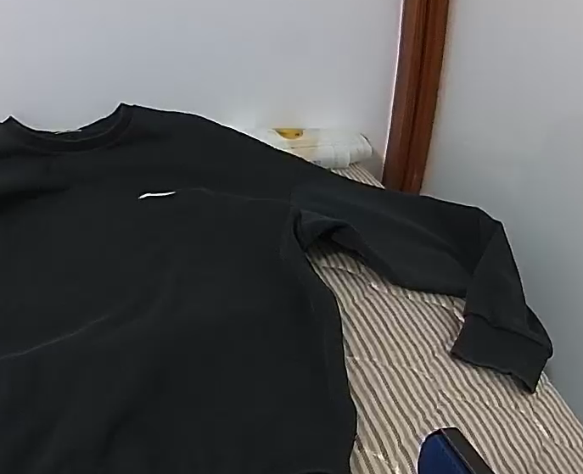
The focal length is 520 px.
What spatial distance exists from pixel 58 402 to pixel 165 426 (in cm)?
8.6

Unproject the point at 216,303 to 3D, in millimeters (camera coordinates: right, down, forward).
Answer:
(-65, 58, 454)

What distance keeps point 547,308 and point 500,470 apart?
279mm

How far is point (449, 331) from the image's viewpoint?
510 mm

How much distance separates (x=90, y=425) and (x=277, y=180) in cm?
41.2

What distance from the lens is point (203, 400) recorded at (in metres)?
0.38

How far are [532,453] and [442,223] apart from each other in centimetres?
30.9

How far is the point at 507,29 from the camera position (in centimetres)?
58.4

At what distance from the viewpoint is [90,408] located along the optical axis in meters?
0.35

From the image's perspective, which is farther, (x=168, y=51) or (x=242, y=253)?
(x=168, y=51)

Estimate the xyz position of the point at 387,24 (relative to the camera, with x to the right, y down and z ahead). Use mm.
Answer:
(154, -320, 739)

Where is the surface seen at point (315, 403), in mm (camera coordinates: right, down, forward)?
(20, 124, 380)

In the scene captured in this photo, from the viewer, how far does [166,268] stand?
0.49m

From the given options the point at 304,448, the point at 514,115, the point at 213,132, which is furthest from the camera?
the point at 213,132

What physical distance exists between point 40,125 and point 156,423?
48.4cm

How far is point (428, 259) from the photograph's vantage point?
570mm

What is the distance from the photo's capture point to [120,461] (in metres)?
0.32

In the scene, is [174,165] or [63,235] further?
[174,165]

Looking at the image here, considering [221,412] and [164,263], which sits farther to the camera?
[164,263]

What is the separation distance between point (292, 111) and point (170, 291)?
1.313 ft

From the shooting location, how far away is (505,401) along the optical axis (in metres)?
0.43

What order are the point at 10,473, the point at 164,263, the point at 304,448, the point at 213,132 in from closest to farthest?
1. the point at 10,473
2. the point at 304,448
3. the point at 164,263
4. the point at 213,132

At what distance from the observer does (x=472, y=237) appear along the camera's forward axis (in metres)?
0.59
